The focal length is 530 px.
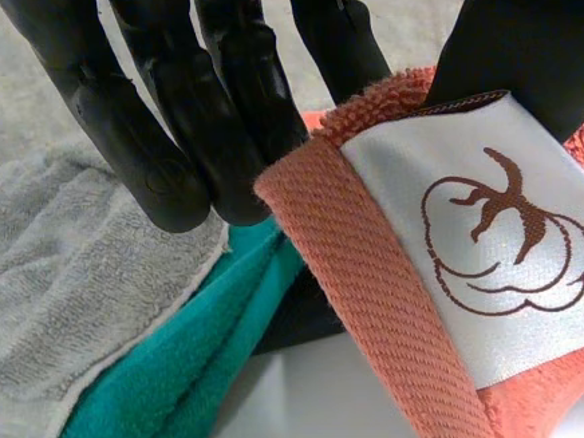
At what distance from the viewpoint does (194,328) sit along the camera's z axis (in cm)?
23.7

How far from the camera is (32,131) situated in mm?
604

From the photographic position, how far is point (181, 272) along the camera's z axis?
0.27 metres

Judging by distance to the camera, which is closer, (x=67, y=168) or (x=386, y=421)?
(x=386, y=421)

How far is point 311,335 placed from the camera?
0.29 m

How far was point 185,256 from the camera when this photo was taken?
0.916 ft

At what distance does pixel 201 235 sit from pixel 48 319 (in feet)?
0.28

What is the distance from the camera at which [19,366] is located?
240 mm

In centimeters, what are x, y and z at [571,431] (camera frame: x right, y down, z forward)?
(11.3, 8.6, 20.7)

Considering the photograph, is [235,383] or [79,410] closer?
[79,410]

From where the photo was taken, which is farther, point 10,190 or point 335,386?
point 10,190

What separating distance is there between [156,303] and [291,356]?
3.05 inches

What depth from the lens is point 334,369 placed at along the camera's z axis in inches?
10.57

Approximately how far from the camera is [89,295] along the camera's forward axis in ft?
0.88

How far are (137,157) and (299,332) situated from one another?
185 millimetres

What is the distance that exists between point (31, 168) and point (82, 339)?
0.18 meters

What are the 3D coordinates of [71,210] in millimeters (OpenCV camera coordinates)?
(-142, -5, 342)
